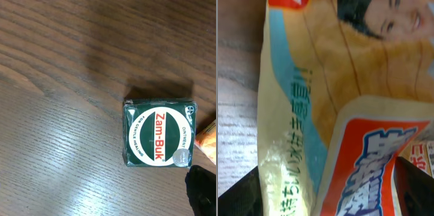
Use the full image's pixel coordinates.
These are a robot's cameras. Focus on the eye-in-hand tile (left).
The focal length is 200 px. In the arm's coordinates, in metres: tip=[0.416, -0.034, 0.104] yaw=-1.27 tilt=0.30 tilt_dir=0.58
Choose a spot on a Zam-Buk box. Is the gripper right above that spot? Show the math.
Zam-Buk box: pixel (159, 132)
Going straight down, the gripper lands at: (98, 123)
Gap right in the image: about 0.056 m
Gap up in the image: about -0.001 m
Image right, in the arm's axes = (cos(yaw), sin(yaw)) = (cos(-1.27), sin(-1.27)) = (0.296, -0.955)
Image up, in the arm's axes = (-sin(yaw), cos(yaw)) = (0.955, 0.296)
Move = gap right * image right + gap up * image up = 0.056 * (0.296, -0.955) + (-0.001) * (0.955, 0.296) = (0.016, -0.054) m
Goal = tip + move = (0.416, -0.034) + (0.016, -0.054) = (0.432, -0.088) m
Length of the move = sqrt(0.016^2 + (-0.054)^2) = 0.056 m
Lined up (within 0.02 m)? 0.056 >= 0.02, so no
